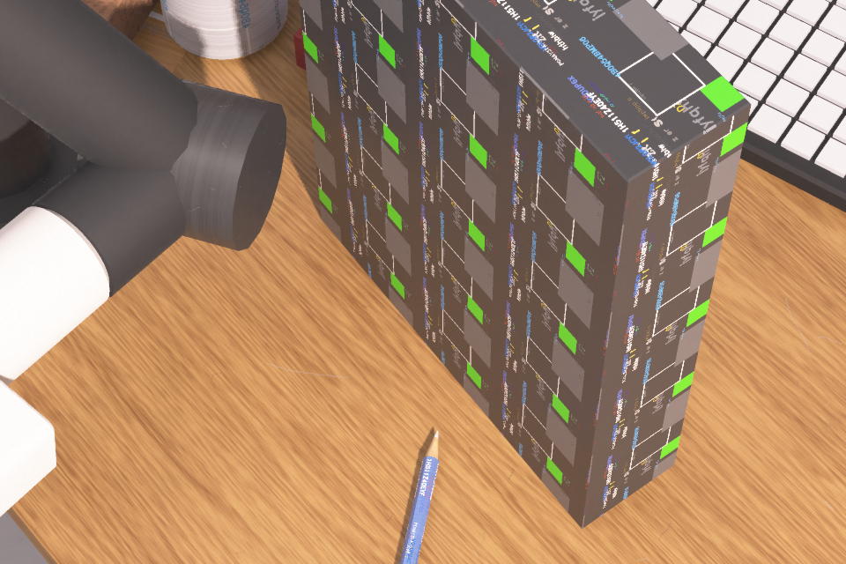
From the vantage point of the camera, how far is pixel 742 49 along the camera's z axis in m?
1.036

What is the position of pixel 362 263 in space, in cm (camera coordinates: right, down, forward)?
(-2.9, -0.9, 98.6)

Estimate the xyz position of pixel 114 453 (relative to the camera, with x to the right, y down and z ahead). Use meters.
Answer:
(-0.144, 0.080, 0.941)

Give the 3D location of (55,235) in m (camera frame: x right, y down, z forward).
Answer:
(-0.152, -0.019, 0.837)

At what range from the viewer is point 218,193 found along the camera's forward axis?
86.3 centimetres

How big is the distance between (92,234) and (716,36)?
1.201ft

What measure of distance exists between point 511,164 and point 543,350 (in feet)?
0.356

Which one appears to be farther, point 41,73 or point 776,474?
point 776,474

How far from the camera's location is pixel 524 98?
2.332ft

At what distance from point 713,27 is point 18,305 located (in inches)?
16.16

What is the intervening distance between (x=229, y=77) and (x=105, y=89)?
0.760 ft

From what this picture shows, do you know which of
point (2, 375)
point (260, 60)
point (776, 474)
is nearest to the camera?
point (2, 375)

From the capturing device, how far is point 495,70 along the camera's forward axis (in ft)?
2.362

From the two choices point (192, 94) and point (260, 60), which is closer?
point (192, 94)

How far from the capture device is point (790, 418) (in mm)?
946

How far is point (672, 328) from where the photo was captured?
802 mm

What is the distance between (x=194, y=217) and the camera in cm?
87.3

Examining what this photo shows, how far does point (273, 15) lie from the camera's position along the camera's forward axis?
104.4 cm

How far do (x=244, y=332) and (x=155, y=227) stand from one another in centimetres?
12.5

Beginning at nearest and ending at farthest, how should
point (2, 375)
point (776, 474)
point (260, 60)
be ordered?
point (2, 375) → point (776, 474) → point (260, 60)

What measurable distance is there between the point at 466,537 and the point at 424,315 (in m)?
0.106

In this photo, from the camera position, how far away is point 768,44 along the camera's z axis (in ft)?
3.405
